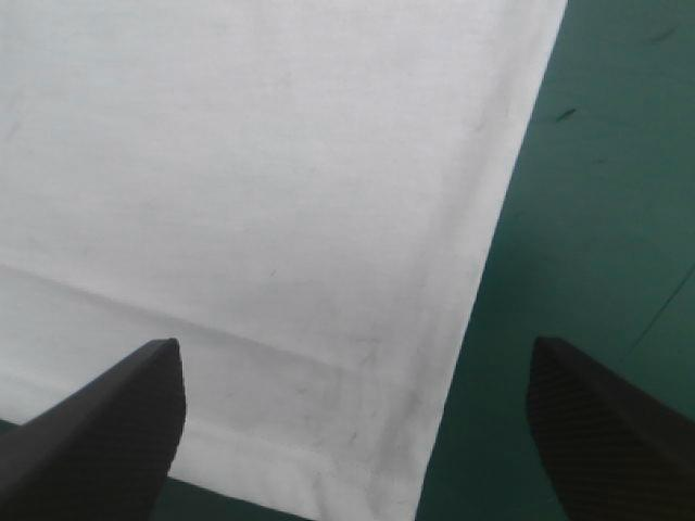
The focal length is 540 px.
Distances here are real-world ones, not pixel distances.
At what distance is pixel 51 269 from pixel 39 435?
0.387ft

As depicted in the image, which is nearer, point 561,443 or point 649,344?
point 561,443

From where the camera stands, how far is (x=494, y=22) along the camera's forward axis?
15.4 cm

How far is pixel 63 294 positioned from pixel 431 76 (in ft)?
0.464

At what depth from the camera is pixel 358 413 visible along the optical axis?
0.598ft

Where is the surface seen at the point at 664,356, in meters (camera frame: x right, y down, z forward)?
(0.098, 0.037, 0.167)

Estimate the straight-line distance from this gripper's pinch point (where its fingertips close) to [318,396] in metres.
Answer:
0.065

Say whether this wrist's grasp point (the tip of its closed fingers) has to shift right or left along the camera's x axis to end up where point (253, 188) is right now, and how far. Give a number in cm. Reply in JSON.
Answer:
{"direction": "left", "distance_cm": 3.1}

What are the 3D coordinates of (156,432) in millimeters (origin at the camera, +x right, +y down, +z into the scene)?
(-38, 39, 107)

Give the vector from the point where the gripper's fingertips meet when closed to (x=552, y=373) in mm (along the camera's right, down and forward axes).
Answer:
(40, -4, -14)

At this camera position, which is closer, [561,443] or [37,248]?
[561,443]

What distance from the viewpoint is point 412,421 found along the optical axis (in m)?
0.180

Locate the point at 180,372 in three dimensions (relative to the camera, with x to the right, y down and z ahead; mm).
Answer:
(-37, 31, 121)

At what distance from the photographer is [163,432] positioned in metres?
0.110

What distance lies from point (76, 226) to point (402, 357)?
4.59 inches

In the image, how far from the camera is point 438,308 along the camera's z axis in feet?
0.567

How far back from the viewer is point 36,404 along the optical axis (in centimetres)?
19.4

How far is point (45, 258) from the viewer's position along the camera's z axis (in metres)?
0.183

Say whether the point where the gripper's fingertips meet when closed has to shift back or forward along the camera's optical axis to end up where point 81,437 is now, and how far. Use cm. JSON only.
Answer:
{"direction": "back", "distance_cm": 4.2}

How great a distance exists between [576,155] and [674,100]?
0.030m

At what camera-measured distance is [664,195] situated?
0.521ft

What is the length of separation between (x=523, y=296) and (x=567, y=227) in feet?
0.082

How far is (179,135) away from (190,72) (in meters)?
0.020

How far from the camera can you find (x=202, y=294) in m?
0.181

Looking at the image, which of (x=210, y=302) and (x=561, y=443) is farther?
(x=210, y=302)
